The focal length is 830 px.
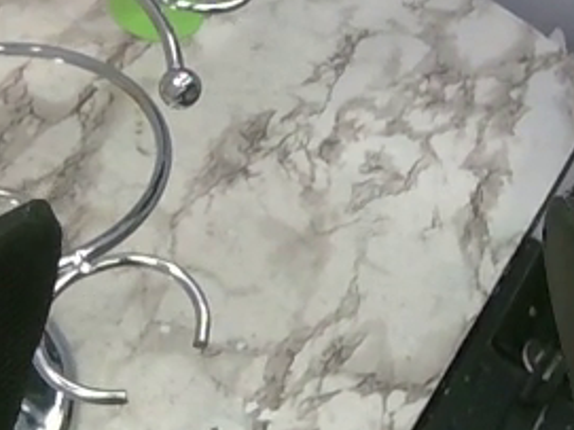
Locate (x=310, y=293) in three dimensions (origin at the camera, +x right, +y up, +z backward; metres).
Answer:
(0.016, -0.049, -0.545)

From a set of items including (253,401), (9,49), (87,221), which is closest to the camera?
(9,49)

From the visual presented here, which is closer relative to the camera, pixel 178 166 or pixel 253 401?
pixel 253 401

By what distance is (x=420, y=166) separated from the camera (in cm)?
63.6

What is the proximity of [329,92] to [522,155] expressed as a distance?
0.169 m

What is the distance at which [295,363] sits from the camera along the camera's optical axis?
514 mm

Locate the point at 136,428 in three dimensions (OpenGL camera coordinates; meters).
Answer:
(-0.080, -0.113, -0.466)

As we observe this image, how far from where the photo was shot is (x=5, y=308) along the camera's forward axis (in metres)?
0.129

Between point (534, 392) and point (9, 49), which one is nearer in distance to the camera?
point (9, 49)

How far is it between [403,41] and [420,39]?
0.019 meters

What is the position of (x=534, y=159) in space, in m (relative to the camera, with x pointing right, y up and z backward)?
(0.206, 0.046, -0.678)

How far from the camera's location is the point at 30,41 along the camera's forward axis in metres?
0.598

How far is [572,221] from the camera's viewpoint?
0.132 meters

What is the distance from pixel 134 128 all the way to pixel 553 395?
33.1cm

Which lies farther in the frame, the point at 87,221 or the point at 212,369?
the point at 87,221

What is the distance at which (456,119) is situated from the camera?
678 mm

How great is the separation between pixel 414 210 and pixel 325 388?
0.160 m

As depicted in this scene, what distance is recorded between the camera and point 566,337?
0.456 feet

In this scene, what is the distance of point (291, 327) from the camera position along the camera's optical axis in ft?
1.729

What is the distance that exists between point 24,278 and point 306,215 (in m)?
0.447

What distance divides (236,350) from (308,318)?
0.172ft

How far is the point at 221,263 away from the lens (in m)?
0.539

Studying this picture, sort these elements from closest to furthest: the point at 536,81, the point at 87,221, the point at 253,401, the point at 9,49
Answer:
the point at 9,49 → the point at 253,401 → the point at 87,221 → the point at 536,81
